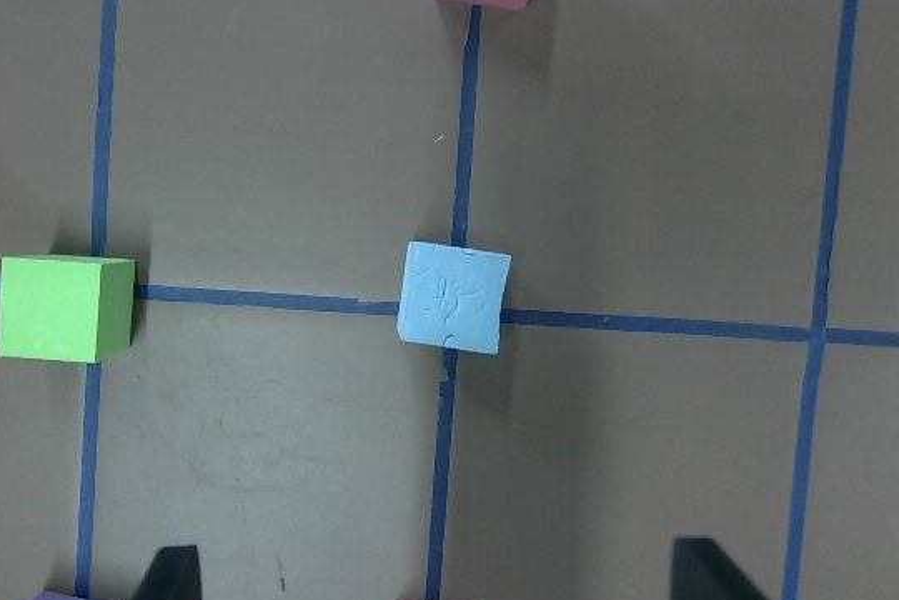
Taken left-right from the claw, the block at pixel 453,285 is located 3.4 cm to the right.
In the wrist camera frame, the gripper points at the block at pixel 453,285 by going up.
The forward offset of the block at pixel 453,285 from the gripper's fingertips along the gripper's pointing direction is 29.9 cm.
